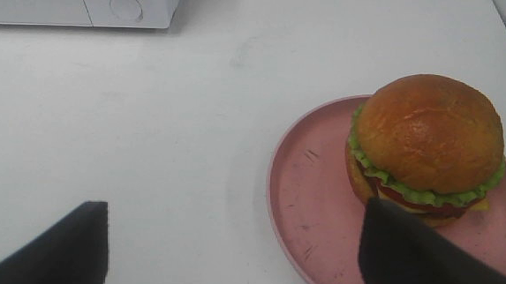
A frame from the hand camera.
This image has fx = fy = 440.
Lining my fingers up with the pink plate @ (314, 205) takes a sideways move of 7.3 cm right.
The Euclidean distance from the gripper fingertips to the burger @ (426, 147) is 22.7 cm.
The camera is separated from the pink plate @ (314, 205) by 38.1 cm.
